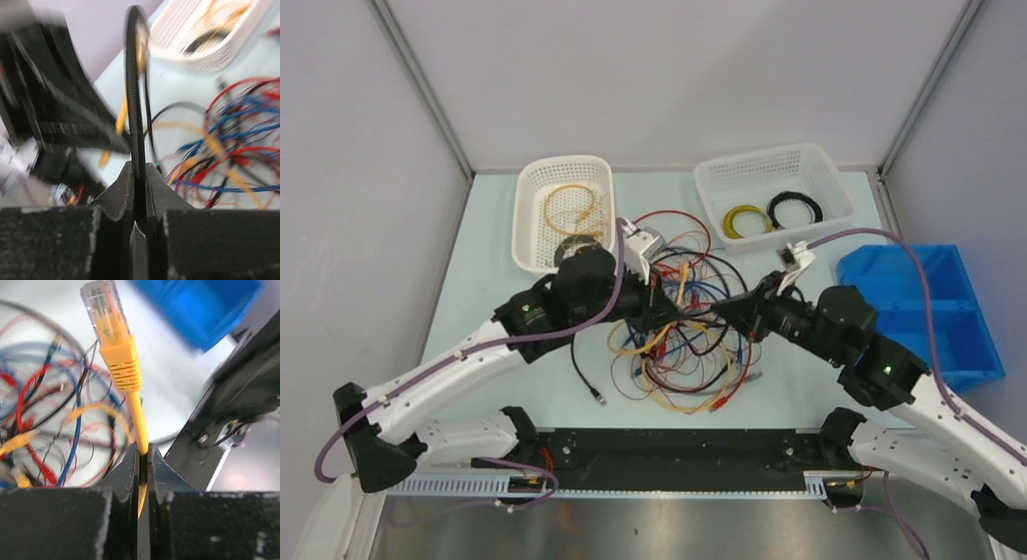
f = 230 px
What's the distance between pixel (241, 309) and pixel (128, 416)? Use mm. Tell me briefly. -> Estimated: 356 mm.
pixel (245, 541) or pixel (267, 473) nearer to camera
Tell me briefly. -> Pixel (245, 541) is in front.
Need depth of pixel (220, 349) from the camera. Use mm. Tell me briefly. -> It's about 602 mm away.
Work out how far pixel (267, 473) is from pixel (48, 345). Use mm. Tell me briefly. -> Straight line: 585 mm.
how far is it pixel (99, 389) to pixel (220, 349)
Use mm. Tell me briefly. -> Looks like 364 mm.
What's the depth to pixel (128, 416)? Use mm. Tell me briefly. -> Maybe 440 mm.
